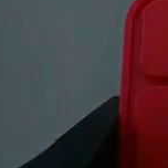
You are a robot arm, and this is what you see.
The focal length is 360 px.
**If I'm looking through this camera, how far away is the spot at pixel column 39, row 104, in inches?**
Roughly 47.1 in from the viewpoint.

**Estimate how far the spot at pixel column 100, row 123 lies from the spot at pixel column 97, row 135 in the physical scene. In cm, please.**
The distance is about 0.8 cm.

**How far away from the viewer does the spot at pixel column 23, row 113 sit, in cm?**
Somewhere near 121.3 cm.

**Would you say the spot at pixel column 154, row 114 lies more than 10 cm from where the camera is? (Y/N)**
N

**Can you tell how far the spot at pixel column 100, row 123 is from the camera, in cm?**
The camera is 8.8 cm from the spot at pixel column 100, row 123.

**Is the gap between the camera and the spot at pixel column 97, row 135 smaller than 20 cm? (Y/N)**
Y

